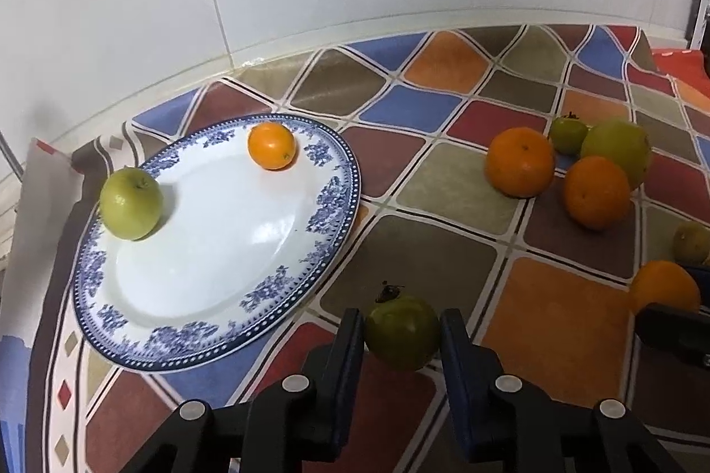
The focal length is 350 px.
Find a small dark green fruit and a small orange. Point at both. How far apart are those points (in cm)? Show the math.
Small dark green fruit: pixel (403, 333), depth ≈ 11.2 cm
Small orange: pixel (272, 146), depth ≈ 21.4 cm
Offset in the image plane ≈ 12.3 cm
Depth offset = 21.4 - 11.2 = 10.2 cm
Total distance = sqrt(offset in the image plane^2 + depth offset^2) = sqrt(12.3^2 + 10.2^2) = 16.0 cm
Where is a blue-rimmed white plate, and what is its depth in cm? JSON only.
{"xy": [326, 237], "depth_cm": 17.2}
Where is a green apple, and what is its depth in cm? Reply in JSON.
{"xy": [131, 203], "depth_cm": 17.2}
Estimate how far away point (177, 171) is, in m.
0.24
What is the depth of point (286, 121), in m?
0.25
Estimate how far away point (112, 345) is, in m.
0.13
